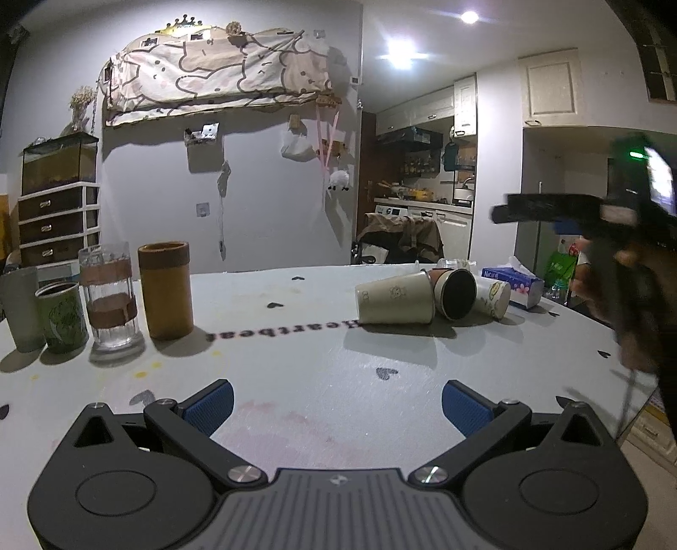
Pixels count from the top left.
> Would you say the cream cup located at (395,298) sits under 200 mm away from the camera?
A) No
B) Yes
A
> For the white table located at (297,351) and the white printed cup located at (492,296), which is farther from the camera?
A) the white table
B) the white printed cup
B
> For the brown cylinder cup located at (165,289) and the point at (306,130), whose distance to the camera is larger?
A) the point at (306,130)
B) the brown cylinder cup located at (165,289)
A
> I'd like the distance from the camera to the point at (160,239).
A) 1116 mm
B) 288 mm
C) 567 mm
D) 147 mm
A
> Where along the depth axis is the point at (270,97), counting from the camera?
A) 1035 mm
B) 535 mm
A
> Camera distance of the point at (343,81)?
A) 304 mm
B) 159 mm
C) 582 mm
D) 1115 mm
D
